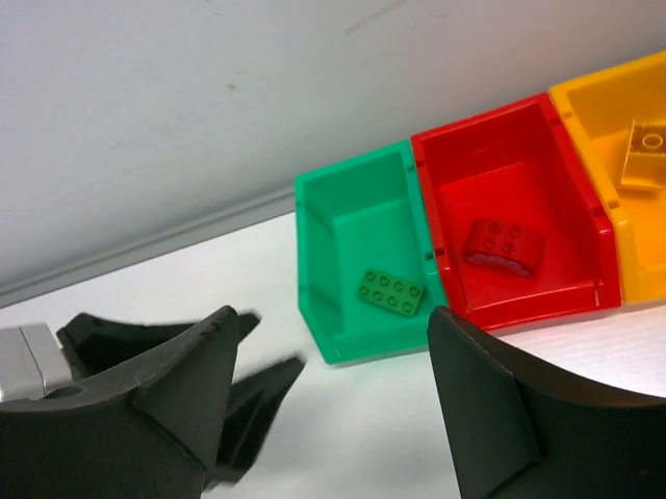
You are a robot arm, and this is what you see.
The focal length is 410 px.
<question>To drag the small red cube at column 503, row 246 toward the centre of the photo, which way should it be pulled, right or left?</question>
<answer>left</answer>
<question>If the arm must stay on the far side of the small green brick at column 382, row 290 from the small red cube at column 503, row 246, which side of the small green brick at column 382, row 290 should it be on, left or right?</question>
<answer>left</answer>
